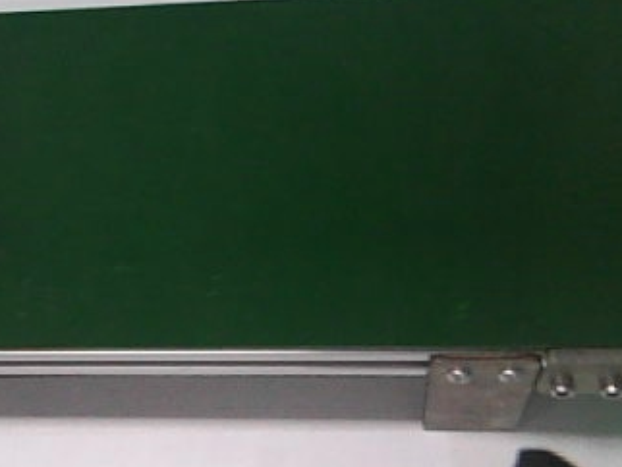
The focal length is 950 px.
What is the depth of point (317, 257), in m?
0.314
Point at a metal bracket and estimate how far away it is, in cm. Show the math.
Pixel: (474, 392)
Opposite edges: (427, 391), (532, 391)
Size in the image = 532 - 427 = 105 px
Actual size: about 3.3 cm
Depth = focal length * actual size / size in the image = 950 * 3.3 / 105 = 29.9 cm
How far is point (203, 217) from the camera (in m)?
0.328
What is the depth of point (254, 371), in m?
0.315
